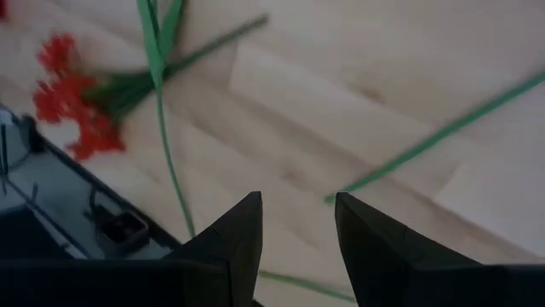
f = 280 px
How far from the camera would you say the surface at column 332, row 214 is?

23.6 centimeters

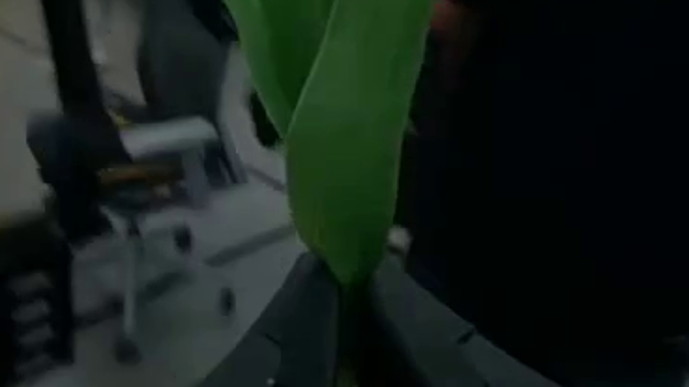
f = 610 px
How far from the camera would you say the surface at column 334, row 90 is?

9.2 centimeters

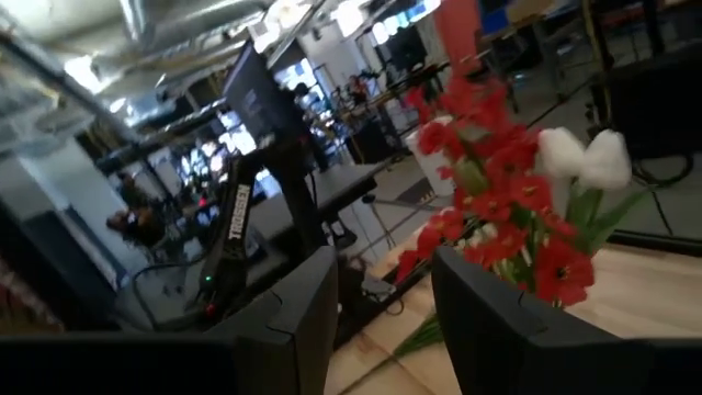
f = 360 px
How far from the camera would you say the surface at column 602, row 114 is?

214.2 centimeters

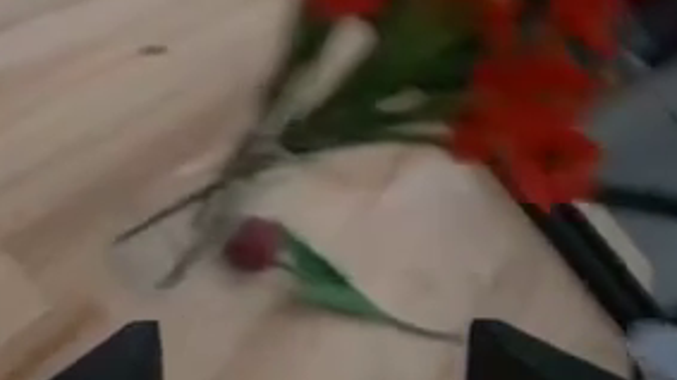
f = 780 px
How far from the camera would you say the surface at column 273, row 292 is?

53.7 centimeters

